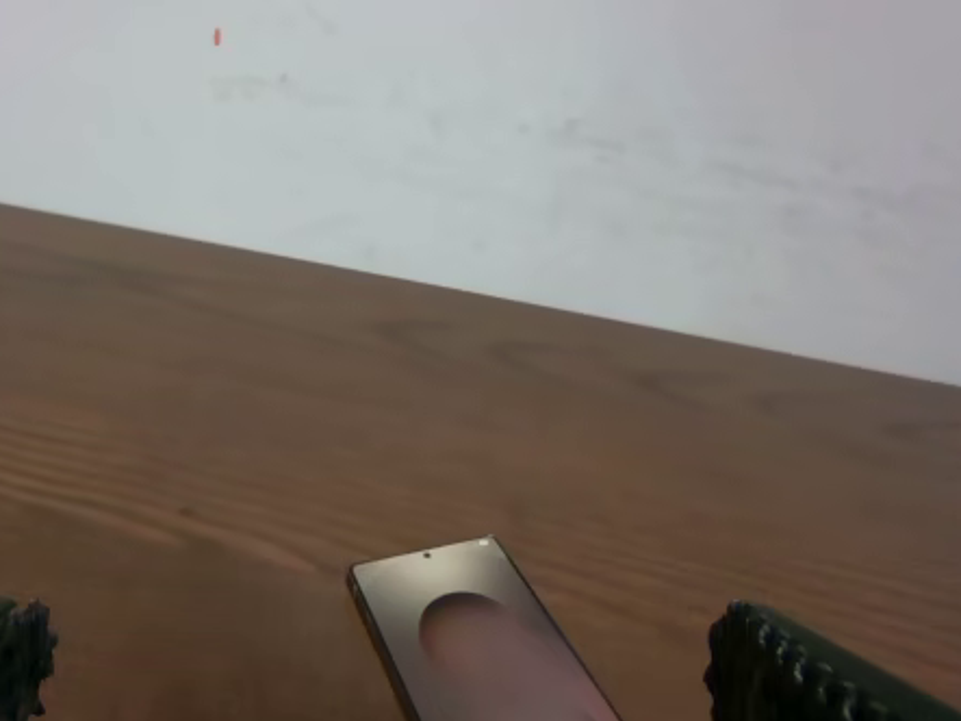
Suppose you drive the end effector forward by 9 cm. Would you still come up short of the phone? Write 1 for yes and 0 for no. 1
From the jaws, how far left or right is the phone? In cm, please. Right 4.9 cm
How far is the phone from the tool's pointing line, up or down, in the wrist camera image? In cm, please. Down 15.2 cm
